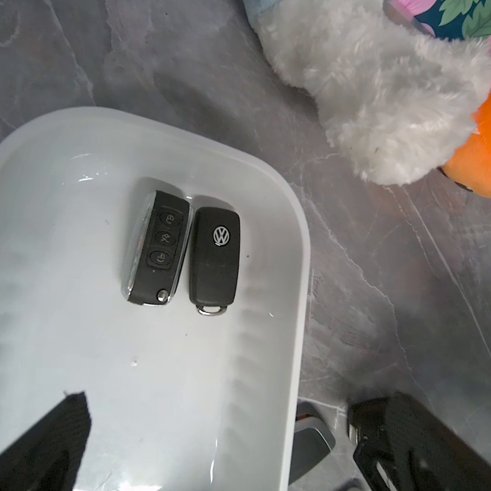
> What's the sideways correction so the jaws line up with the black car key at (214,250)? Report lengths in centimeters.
Best guess: 2.1 cm to the left.
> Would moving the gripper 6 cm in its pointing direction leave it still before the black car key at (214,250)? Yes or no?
yes
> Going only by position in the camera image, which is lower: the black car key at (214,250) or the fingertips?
In the camera image, the fingertips appear lower than the black car key at (214,250).
